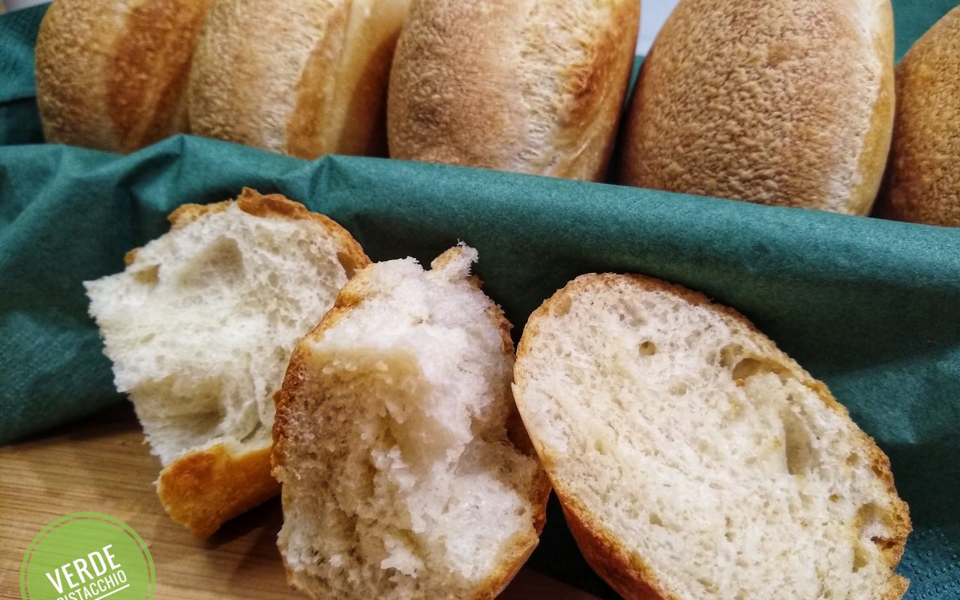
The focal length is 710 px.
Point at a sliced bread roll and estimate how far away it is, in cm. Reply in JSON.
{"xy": [701, 450], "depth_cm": 14.9}
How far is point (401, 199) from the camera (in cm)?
17.2
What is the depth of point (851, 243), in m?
0.15
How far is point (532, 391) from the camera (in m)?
0.14
